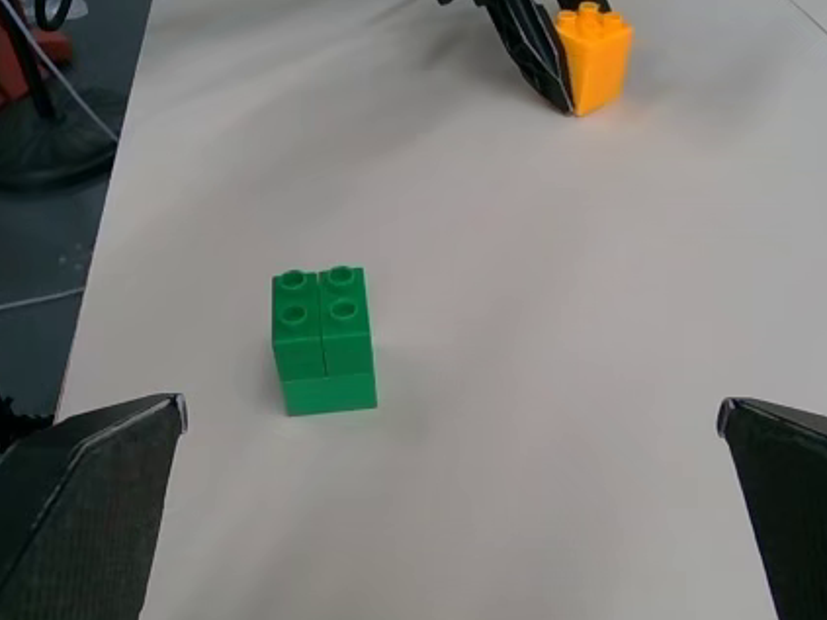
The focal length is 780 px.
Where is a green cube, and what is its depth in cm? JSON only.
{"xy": [331, 339], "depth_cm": 22.9}
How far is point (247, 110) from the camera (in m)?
0.393
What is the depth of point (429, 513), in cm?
22.8
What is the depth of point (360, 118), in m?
0.384
